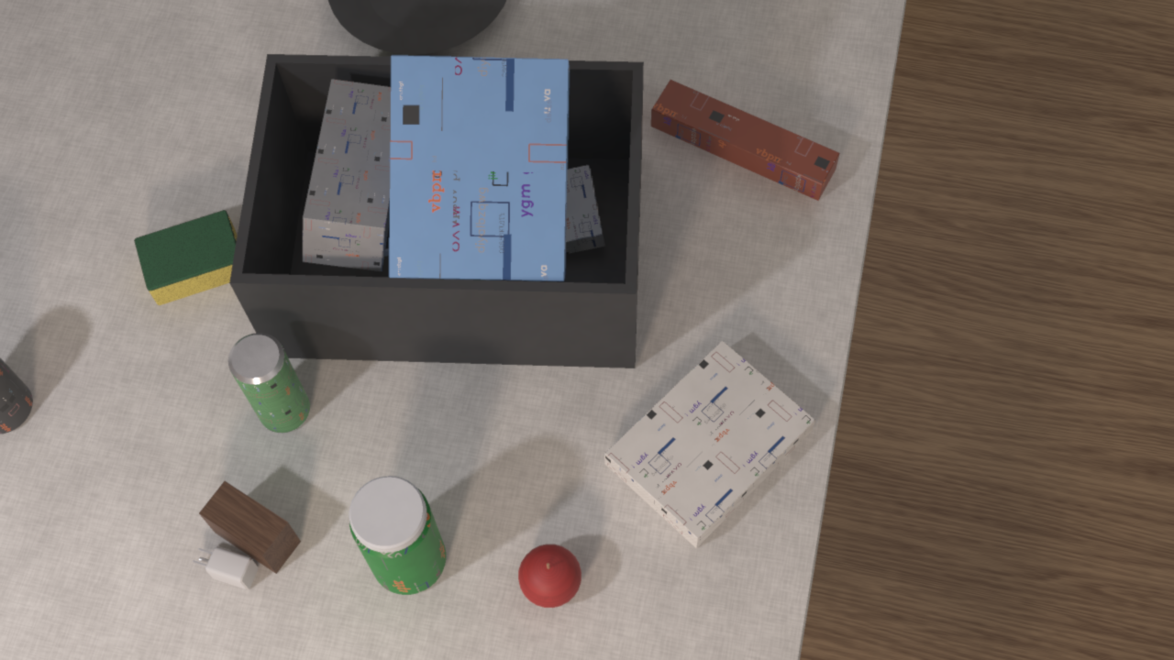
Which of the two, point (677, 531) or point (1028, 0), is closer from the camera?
point (677, 531)

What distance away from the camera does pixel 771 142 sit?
1.587 metres

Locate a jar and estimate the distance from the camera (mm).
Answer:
(397,534), 1289 mm

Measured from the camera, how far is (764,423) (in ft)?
4.762

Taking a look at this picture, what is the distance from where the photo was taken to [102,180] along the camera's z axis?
1.627 m

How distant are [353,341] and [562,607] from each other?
339 mm

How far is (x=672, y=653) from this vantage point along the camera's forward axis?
4.556 ft

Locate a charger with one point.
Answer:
(229, 567)

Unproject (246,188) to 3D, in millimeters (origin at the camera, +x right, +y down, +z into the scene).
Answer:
(-328, -137, 1420)

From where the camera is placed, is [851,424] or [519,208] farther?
[851,424]

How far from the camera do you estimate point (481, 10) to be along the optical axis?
169.8cm

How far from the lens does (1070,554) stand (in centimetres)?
204.0

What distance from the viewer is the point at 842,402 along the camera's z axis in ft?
7.037

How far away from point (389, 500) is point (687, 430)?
315 millimetres

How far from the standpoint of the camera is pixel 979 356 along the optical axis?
217.2cm

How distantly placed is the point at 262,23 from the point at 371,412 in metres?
0.514

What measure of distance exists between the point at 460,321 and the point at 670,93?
0.379 meters

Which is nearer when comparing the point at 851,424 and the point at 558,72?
the point at 558,72

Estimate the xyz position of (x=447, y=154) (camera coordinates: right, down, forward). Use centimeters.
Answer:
(-12.9, -16.2, 136.3)
